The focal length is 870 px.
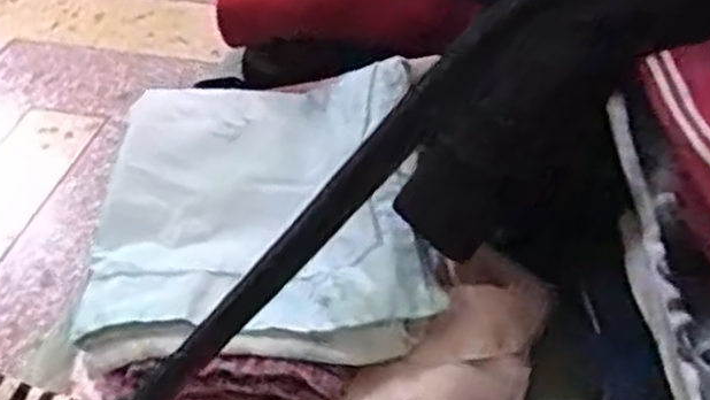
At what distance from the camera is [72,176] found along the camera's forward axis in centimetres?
154.6

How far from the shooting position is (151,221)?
2.212 feet

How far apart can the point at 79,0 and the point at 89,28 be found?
104 mm

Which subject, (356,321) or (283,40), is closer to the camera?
(356,321)

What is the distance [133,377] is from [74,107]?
4.252 feet

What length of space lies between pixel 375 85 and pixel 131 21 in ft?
4.608

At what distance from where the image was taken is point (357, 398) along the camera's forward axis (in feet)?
1.837

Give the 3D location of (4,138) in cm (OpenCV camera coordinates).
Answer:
(-66.7, -11.7, 168.1)

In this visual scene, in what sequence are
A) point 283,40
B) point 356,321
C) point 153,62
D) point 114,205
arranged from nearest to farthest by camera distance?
point 356,321, point 114,205, point 283,40, point 153,62

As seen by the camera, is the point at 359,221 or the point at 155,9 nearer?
the point at 359,221

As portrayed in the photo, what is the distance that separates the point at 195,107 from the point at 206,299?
0.742 ft

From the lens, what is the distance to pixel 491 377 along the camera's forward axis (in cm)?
57.3

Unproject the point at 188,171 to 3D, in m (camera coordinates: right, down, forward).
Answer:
(-0.132, -0.022, 0.699)

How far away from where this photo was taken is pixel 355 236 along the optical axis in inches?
23.38

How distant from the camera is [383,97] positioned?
0.697 metres

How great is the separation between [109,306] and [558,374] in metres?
0.305

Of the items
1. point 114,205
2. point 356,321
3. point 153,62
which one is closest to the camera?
point 356,321

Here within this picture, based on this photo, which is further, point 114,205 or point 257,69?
point 257,69

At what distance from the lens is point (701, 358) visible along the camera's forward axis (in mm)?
391

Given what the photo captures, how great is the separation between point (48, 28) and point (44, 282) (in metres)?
0.849

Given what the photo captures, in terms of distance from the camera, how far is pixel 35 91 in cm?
180.4

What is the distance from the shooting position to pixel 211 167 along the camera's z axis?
70.4 centimetres

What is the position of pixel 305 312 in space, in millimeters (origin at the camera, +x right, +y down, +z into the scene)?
(-33, 73, 573)
